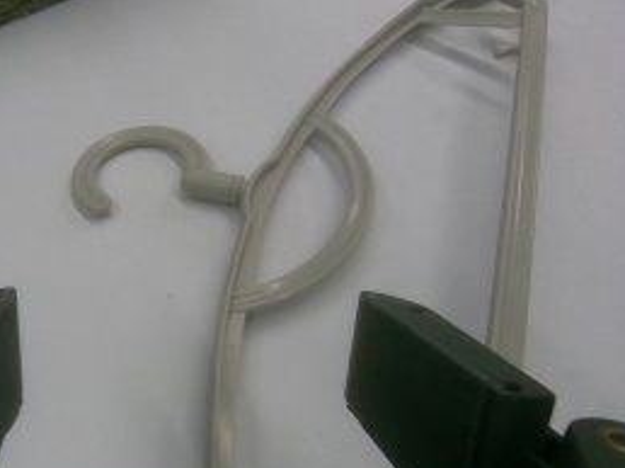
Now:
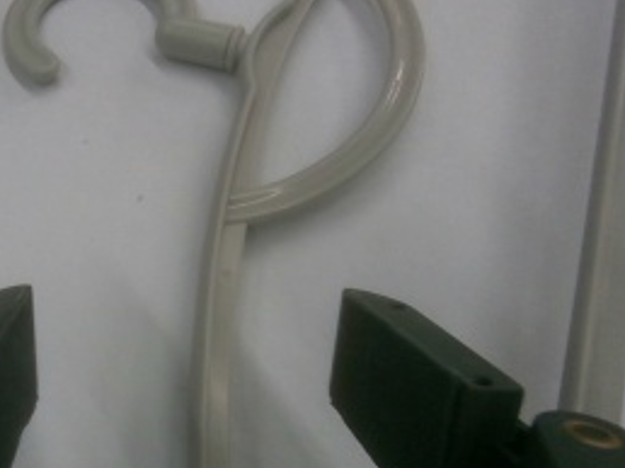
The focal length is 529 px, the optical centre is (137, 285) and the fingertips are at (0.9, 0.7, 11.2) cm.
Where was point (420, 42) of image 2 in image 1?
[369, 176]
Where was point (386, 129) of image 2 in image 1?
[351, 237]
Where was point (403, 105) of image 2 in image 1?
[362, 219]
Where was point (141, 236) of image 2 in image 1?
[169, 323]
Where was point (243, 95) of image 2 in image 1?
[243, 221]
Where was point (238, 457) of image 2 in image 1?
out of view
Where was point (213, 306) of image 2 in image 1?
[221, 371]
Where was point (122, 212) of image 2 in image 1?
[155, 306]
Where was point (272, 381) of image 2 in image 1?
[267, 426]
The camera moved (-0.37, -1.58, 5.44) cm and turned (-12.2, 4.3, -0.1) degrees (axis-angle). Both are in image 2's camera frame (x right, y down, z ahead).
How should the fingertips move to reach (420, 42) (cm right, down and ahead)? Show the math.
Same point in image 1: (369, 176)
Lens distortion: small
Corrected for the turn = (369, 176) rotated by (12.2, -4.3, 0.1) degrees = (337, 57)
Parallax in x = 337 − 420 = -83 px
Pixels from centre = 337 − 137 = 200 px
Depth = (focal length × move right − pixels from centre × move ahead) ÷ parallax = (529 × (-0.37) − 200 × 5.44) ÷ (-83) = (-195.73 − 1088) ÷ (-83) = -1283.73 ÷ (-83) = 15.5 cm
Right of the camera = (x − centre x) × depth ÷ focal length = (420 − 137) × 15.5 ÷ 529 = 8.3 cm
Down from the camera = (y − centre y) × depth ÷ focal length = (42 − 285) × 15.5 ÷ 529 = -7.1 cm
Offset = (right, down, depth) − fingertips = (8.3, -7.1, 15.5) − (0.9, 0.7, 11.2) = (7.4, -7.8, 4.3) cm
Would closing now pinch that exact spot? no
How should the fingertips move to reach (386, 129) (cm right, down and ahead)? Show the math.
Same point in image 1: (351, 237)
Lens distortion: small
Corrected for the turn = (351, 237) rotated by (12.2, -4.3, 0.1) degrees = (314, 123)
Parallax in x = 314 − 386 = -72 px
Pixels from centre = 314 − 137 = 177 px
Depth = (focal length × move right − pixels from centre × move ahead) ÷ parallax = (529 × (-0.37) − 177 × 5.44) ÷ (-72) = (-195.73 − 962.88) ÷ (-72) = -1158.61 ÷ (-72) = 16.1 cm
Right of the camera = (x − centre x) × depth ÷ focal length = (386 − 137) × 16.1 ÷ 529 = 7.6 cm
Down from the camera = (y − centre y) × depth ÷ focal length = (129 − 285) × 16.1 ÷ 529 = -4.7 cm
Offset = (right, down, depth) − fingertips = (7.6, -4.7, 16.1) − (0.9, 0.7, 11.2) = (6.7, -5.4, 4.9) cm
Would closing now pinch that exact spot? no
